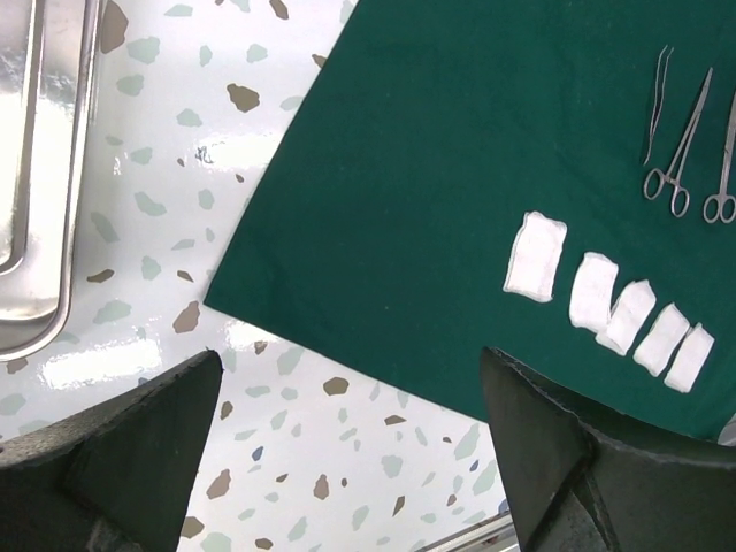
### checking depth order, pixel (372, 352) or pixel (31, 47) nearer the camera?
Pixel (31, 47)

### checking depth order, pixel (138, 378) or pixel (17, 198) nearer the camera?
Pixel (17, 198)

### checking depth order, pixel (503, 411) or pixel (420, 319) nearer the camera?
Pixel (503, 411)

### How far is pixel (291, 29) from me, looking through this camera?
0.274 m

### Estimate the real-world distance between pixel (372, 352) and pixel (291, 29).
0.221 m

